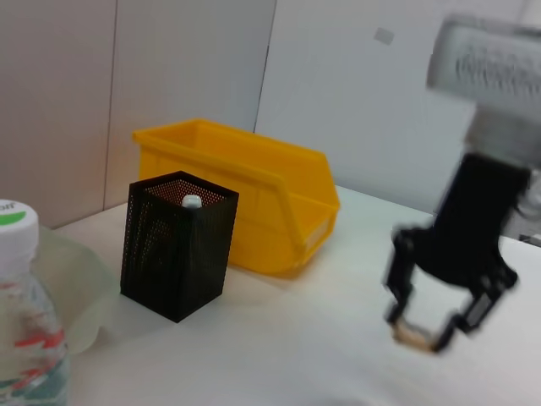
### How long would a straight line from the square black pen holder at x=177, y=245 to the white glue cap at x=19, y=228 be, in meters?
It's about 0.239 m.

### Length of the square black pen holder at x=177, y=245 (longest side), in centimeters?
13.7 cm end to end.

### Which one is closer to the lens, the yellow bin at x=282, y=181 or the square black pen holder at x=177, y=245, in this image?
The square black pen holder, it seems.

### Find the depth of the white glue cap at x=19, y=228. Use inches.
I'd estimate 7.8 in.

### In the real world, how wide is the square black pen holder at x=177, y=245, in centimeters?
About 9.6 cm across.

